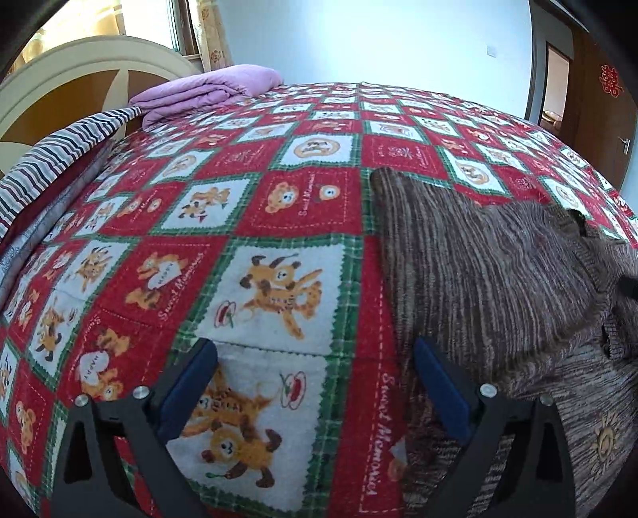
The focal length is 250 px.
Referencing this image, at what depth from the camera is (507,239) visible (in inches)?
5.53

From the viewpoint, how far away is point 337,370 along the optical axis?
10.2 cm

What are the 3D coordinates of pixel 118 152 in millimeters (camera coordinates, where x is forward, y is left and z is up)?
(475, 556, 345)

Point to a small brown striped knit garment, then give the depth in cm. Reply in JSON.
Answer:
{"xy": [486, 279], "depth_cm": 11.8}

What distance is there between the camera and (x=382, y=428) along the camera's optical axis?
0.270 ft

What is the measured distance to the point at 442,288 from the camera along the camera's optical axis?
4.67 inches

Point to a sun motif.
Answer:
(606,442)

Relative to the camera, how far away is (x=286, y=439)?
0.271ft

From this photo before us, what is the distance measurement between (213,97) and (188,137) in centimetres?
34.9

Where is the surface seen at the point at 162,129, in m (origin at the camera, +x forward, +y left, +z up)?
(0.518, 0.430, 0.409)

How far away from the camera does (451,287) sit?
0.12 meters

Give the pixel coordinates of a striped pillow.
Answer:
(52, 159)

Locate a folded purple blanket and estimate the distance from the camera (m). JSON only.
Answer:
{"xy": [207, 93], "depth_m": 0.578}

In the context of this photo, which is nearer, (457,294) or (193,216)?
(457,294)

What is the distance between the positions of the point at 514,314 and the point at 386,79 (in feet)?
6.32

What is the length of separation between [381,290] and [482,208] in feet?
0.43

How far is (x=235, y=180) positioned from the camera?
228mm

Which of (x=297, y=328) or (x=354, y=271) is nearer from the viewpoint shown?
(x=297, y=328)

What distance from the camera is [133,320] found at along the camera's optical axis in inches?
4.93

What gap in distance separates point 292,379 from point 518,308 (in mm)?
130

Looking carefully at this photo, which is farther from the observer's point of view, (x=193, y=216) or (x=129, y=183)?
(x=129, y=183)

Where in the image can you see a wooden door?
(598, 103)
